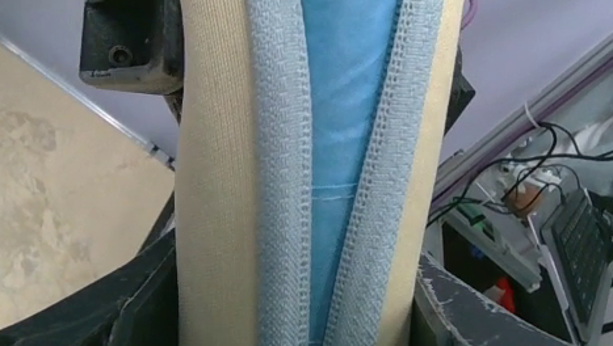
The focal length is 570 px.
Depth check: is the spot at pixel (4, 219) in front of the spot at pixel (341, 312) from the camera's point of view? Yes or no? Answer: no
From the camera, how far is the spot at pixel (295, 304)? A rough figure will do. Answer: The depth is 9cm.
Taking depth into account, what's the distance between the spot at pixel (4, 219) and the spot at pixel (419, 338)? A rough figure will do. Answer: Just about 66cm.
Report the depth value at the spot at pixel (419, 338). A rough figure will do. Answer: The depth is 9cm.
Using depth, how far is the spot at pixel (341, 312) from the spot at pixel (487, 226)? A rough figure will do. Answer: Roughly 144cm in a straight line.
